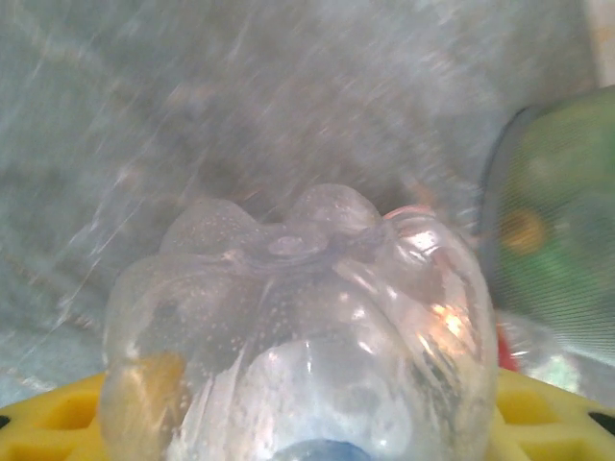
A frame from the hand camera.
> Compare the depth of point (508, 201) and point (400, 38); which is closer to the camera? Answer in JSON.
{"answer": "point (400, 38)"}
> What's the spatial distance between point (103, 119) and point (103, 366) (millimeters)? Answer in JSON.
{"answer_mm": 99}
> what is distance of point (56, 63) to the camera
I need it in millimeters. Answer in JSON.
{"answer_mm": 135}
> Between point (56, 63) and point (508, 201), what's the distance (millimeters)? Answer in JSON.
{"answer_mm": 283}
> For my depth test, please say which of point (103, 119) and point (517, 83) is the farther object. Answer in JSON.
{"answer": "point (517, 83)"}
